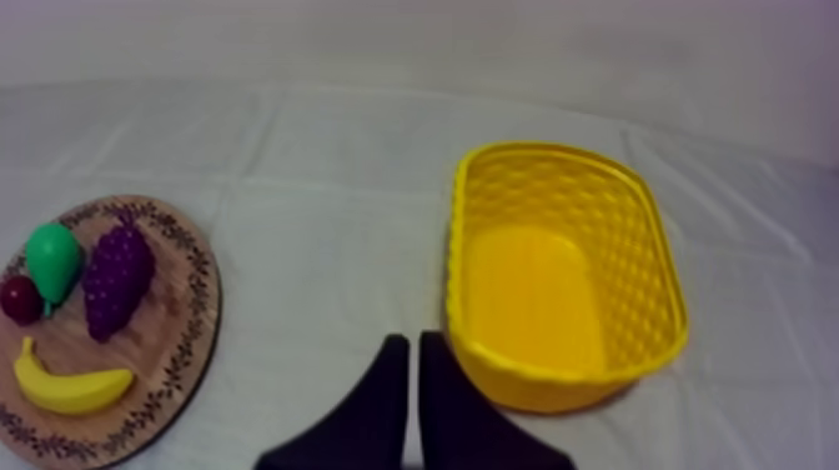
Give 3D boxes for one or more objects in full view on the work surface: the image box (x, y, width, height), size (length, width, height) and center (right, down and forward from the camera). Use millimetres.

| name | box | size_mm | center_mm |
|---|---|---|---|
| yellow plastic basket | [447, 142, 241, 270] | [223, 184, 108] | [113, 36, 393] |

